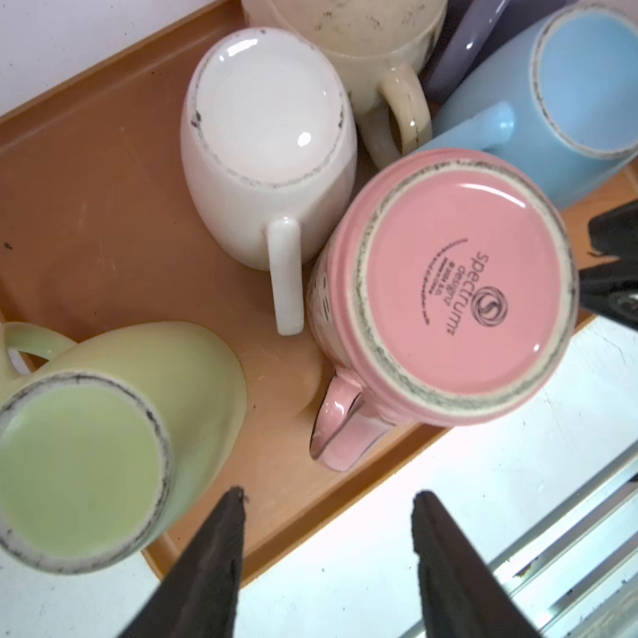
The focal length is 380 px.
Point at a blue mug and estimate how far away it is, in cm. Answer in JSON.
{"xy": [559, 104], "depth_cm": 14.9}
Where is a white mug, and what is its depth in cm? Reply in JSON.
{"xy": [265, 118], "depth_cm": 13.1}
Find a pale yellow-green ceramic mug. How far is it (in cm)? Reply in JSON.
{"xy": [106, 443], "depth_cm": 11.7}
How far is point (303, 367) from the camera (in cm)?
22.6
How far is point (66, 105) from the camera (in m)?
0.214
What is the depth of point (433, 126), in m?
0.198
